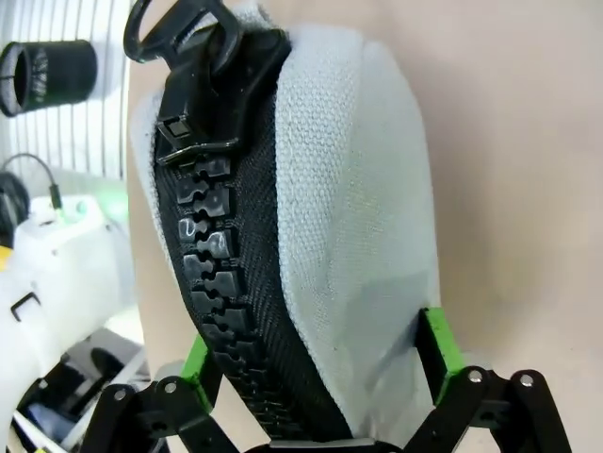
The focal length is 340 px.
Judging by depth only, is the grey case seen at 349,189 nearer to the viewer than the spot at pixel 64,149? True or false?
true

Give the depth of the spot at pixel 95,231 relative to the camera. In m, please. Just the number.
0.343

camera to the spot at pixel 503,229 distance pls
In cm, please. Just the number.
13.7

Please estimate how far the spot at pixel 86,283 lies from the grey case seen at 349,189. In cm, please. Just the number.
35.5

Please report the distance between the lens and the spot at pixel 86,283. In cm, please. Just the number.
32.2

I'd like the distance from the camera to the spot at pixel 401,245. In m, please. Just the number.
0.099

